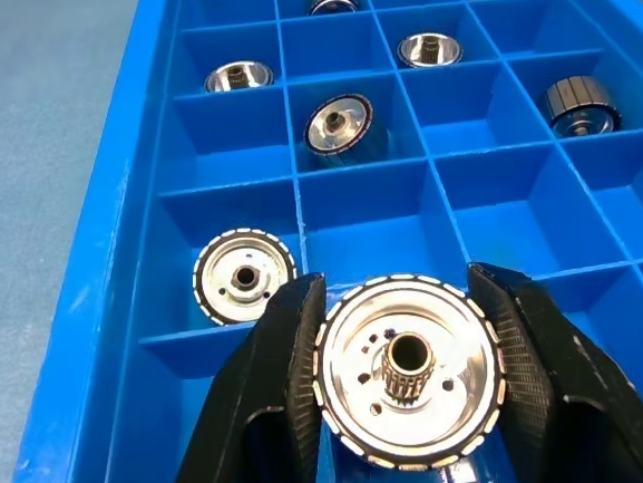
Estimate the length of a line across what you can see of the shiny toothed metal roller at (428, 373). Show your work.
Physical span: about 3.7 cm
Edges: (314, 373), (503, 373)
Span in the image = 503 - 314 = 189 px
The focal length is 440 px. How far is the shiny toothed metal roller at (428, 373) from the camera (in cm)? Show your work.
Depth = focal length * physical span / span in the image = 440 * 3.7 / 189 = 8.6 cm
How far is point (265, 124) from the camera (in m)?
0.22
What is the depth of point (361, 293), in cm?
9.9
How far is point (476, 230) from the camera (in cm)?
20.2
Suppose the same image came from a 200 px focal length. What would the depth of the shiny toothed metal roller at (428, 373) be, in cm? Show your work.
Depth = focal length * physical span / span in the image = 200 * 3.7 / 189 = 3.9 cm
